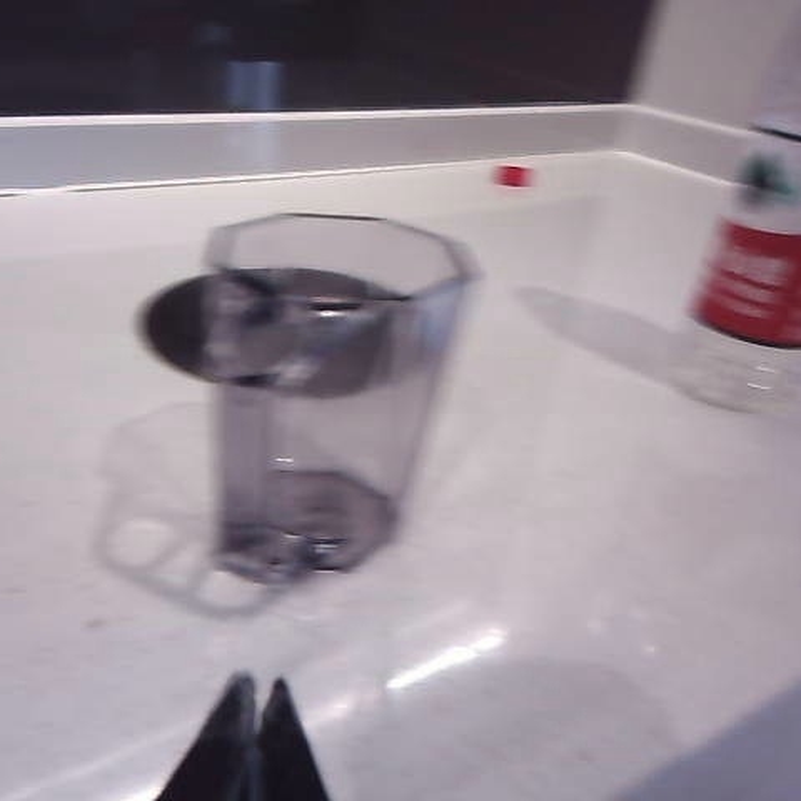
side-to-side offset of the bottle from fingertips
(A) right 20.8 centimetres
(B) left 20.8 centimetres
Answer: A
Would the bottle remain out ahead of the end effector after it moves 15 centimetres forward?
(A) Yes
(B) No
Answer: A
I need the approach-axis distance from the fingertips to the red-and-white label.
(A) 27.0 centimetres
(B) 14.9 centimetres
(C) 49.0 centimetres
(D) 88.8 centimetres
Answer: A
